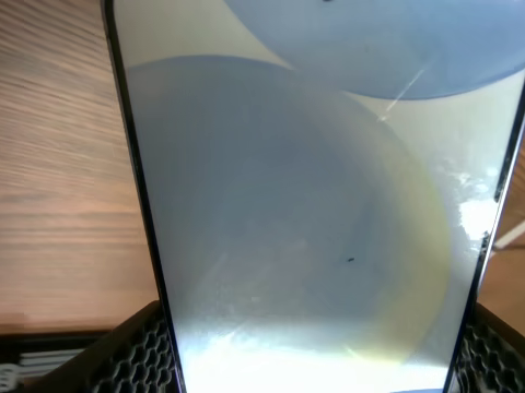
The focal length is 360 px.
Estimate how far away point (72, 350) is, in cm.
37.4
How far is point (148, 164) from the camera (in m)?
0.070
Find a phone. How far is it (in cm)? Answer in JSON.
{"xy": [324, 112], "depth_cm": 6.5}
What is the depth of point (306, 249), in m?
0.078
